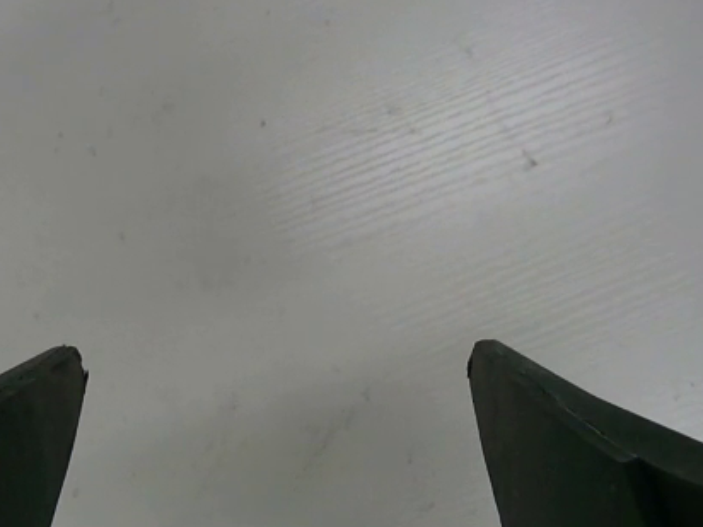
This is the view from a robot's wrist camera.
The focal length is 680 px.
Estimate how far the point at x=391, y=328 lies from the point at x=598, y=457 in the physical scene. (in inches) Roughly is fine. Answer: 9in
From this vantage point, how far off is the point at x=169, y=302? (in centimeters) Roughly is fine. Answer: I'd estimate 32cm.
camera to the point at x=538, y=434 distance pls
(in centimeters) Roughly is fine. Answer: Approximately 11cm.
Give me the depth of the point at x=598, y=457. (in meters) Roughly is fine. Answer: Looks like 0.09m.
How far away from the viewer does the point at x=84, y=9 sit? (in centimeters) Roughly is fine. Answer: About 32cm.
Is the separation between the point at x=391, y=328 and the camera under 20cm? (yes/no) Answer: no
